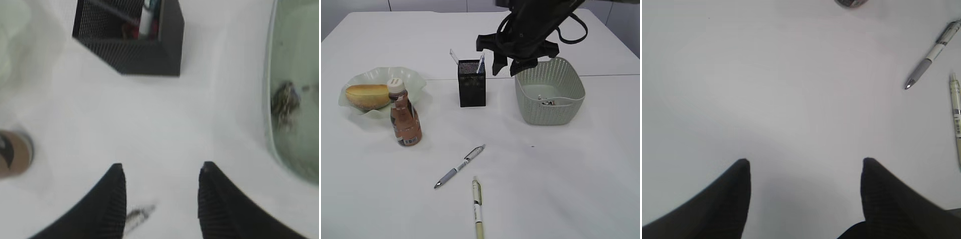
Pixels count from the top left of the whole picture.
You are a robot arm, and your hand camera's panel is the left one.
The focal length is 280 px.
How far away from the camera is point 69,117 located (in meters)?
0.329

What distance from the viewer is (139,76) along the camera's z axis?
31.8 centimetres

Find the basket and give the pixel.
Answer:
(275, 151)

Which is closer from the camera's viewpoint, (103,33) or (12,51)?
(103,33)

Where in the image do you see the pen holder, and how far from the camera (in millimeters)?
[134,49], 231 millimeters

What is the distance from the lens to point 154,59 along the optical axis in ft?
0.824

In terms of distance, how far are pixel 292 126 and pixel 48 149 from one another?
269mm

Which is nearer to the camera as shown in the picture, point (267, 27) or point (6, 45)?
point (267, 27)

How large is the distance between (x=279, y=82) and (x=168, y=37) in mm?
126

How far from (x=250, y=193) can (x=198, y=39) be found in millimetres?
173

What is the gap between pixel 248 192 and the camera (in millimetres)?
278

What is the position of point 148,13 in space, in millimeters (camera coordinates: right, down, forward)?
(-10, -95, 246)

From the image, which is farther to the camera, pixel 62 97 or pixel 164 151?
pixel 62 97

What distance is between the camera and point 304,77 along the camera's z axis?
0.278 m

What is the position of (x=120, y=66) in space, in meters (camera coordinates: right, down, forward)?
(-0.040, -0.055, 0.285)

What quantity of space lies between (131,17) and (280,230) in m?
0.281

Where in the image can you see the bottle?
(3,153)

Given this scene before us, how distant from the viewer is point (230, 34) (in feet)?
1.002

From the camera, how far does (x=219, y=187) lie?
94 mm

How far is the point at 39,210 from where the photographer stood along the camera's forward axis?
322 mm
